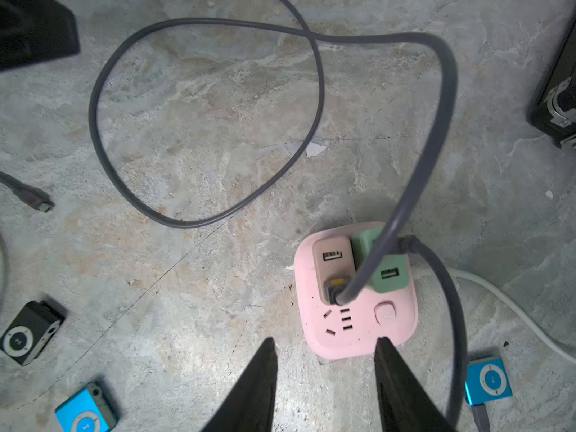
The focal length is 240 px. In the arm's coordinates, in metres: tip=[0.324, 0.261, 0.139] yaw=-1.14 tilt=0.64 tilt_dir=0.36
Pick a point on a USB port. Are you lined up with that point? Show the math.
USB port: at (393, 272)
Spot straight below the gripper: (316, 303)
Error right in the picture: about 0.052 m
Error up in the picture: about 0.026 m
Picture right, in the arm's axes = (cos(yaw), sin(yaw)) = (cos(-1.14), sin(-1.14)) = (0.418, -0.909)
Picture up, in the arm's axes = (-sin(yaw), cos(yaw)) = (0.909, 0.418)
Move = error right * picture right + error up * picture up = 0.052 * (0.418, -0.909) + 0.026 * (0.909, 0.418) = (0.045, -0.036) m
Target = tip + move = (0.324, 0.261) + (0.045, -0.036) = (0.369, 0.225) m
Length of the move = sqrt(0.045^2 + (-0.036)^2) = 0.058 m
Lined up (within 0.02 m)? 0.058 >= 0.02, so no
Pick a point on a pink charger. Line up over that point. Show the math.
Pink charger: at (343, 330)
Spot straight below the gripper: (316, 303)
Error right in the picture: about 0.022 m
Error up in the picture: about -0.020 m
Picture right, in the arm's axes = (cos(yaw), sin(yaw)) = (cos(-1.14), sin(-1.14)) = (0.418, -0.909)
Picture up, in the arm's axes = (-sin(yaw), cos(yaw)) = (0.909, 0.418)
Move = error right * picture right + error up * picture up = 0.022 * (0.418, -0.909) + (-0.020) * (0.909, 0.418) = (-0.009, -0.028) m
Target = tip + move = (0.324, 0.261) + (-0.009, -0.028) = (0.315, 0.233) m
Length of the move = sqrt((-0.009)^2 + (-0.028)^2) = 0.029 m
Lined up already (within 0.02 m)? 0.029 >= 0.02, so no
